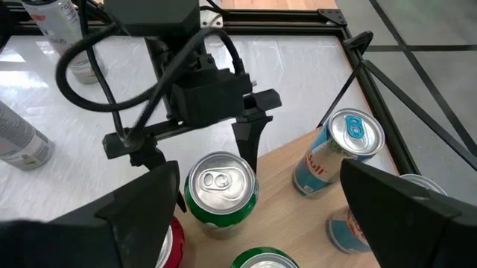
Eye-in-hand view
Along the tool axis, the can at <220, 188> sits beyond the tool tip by 7.8 centimetres.
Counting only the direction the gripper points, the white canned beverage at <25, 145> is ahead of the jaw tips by 20.2 centimetres.
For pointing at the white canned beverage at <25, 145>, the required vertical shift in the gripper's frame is down.
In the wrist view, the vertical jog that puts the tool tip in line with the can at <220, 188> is 5.8 centimetres down.
